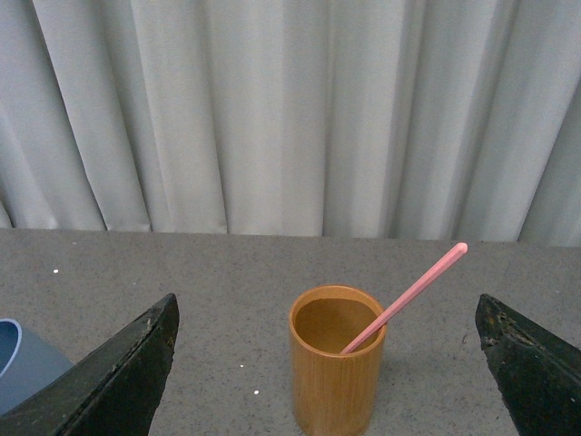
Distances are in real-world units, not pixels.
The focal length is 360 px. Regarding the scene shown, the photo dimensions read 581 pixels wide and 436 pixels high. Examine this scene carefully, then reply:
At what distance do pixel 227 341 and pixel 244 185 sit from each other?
0.894 ft

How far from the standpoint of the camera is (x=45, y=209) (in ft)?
2.15

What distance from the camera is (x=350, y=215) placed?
0.65m

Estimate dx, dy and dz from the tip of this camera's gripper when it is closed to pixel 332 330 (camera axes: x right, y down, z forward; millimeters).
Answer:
(33, 84, 256)

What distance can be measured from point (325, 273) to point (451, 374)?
220 mm

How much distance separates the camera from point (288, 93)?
0.52 meters

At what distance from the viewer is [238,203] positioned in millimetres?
641

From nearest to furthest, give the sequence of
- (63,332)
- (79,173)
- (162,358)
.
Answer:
(162,358), (63,332), (79,173)

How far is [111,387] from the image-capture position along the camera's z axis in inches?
2.65

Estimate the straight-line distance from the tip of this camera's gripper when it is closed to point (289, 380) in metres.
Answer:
0.33

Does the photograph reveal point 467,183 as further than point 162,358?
Yes

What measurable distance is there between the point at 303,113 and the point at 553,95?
1.179ft

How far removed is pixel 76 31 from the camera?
0.48 metres

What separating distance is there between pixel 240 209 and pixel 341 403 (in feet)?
1.34

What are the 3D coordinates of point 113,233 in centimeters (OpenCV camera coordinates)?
(-32.1, 2.1, 64.9)

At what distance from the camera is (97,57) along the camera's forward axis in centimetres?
50.4

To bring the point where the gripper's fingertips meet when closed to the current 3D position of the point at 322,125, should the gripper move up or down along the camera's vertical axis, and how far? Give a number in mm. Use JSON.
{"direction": "up", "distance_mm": 171}

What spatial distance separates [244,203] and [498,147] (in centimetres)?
43.5

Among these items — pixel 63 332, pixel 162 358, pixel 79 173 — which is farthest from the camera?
pixel 79 173

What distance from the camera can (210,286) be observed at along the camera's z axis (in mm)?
528

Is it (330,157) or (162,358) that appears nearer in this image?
(162,358)

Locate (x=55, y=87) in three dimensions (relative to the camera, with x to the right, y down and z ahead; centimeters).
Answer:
(-35.2, -20.2, 53.5)

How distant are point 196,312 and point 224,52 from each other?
0.37 m

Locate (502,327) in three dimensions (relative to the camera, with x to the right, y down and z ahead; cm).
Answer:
(5.2, 2.6, 8.9)

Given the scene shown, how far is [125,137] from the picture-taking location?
578 millimetres

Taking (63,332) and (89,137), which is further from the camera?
(89,137)

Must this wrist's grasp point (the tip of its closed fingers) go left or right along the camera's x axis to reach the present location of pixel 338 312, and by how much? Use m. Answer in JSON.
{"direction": "right", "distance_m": 0.037}
